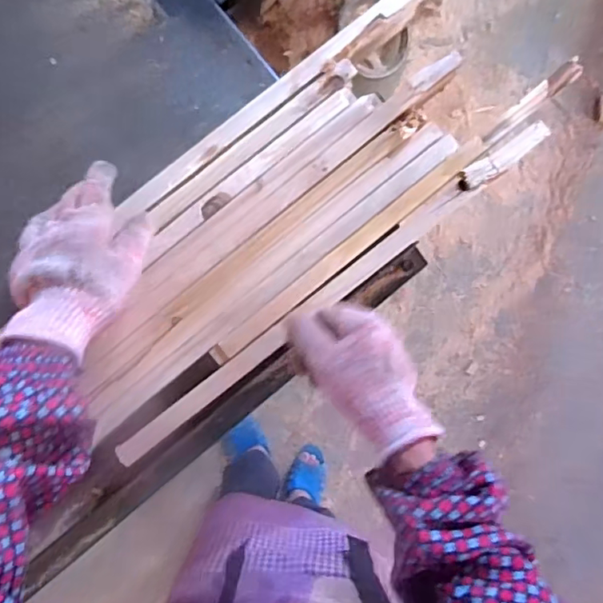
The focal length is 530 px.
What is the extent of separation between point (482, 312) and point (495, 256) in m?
0.14

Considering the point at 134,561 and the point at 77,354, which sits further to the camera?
the point at 134,561

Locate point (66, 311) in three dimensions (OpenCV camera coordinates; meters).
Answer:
(-0.173, 0.007, 0.390)

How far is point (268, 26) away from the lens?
2.097 ft

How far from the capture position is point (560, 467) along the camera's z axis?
4.353 feet

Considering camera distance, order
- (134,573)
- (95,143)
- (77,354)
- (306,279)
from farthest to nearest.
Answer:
(134,573) → (95,143) → (306,279) → (77,354)

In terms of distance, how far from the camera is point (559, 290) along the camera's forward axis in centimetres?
134.3

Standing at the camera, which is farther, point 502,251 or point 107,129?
point 502,251

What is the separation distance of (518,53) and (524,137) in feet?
3.42

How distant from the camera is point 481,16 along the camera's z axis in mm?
1365

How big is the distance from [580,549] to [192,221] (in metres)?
1.29

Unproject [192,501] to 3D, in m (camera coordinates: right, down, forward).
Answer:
(-0.281, 0.516, 1.366)

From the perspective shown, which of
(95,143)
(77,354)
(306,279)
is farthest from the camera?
(95,143)

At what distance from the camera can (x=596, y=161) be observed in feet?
4.47

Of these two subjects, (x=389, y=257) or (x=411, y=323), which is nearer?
(x=389, y=257)

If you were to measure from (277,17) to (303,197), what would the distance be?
279 millimetres

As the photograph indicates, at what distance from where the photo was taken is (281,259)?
19.24 inches

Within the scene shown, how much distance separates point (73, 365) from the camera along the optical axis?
1.281 ft

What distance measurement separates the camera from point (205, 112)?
0.54 metres

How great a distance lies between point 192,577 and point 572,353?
1.10 metres

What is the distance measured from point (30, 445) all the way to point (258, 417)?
36.74 inches

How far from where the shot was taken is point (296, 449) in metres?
1.25

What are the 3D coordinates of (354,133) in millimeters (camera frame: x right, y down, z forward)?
(50, -160, 502)
